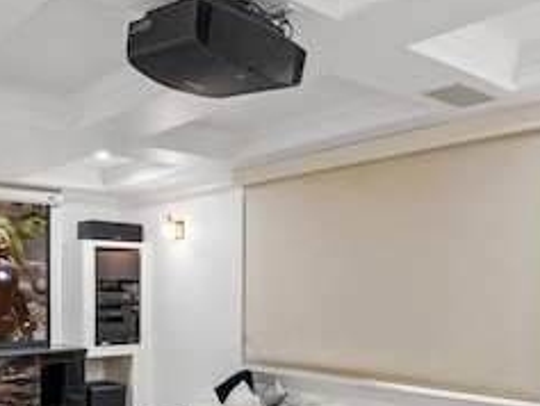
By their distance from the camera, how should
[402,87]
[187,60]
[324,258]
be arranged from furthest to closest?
[324,258] > [402,87] > [187,60]

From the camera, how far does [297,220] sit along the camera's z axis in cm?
501

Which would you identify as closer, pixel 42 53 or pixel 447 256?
pixel 42 53

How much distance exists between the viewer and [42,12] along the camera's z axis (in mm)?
2913

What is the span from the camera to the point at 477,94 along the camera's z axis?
3.48 m

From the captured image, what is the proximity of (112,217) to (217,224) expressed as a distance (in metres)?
1.57

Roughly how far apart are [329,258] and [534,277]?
1462mm

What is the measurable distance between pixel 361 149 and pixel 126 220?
3277 mm

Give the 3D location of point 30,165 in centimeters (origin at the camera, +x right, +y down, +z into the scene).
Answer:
(-186, -27, 514)

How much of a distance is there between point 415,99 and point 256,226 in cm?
212

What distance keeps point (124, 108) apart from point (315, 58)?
4.08 feet

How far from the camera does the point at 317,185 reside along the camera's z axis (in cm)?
488

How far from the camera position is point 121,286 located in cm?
631

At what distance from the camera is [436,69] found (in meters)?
3.08

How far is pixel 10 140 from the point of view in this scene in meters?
4.46

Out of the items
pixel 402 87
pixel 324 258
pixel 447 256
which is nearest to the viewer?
pixel 402 87

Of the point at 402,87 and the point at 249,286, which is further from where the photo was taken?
the point at 249,286

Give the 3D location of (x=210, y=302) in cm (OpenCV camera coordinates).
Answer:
(-54, 90, 586)

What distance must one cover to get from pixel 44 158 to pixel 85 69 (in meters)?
1.50

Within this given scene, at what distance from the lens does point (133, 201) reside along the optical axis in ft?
22.2

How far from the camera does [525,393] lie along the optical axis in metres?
3.60

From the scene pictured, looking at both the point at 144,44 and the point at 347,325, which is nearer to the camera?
the point at 144,44

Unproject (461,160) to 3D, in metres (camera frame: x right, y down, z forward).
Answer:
(1.10, -0.22, 4.02)
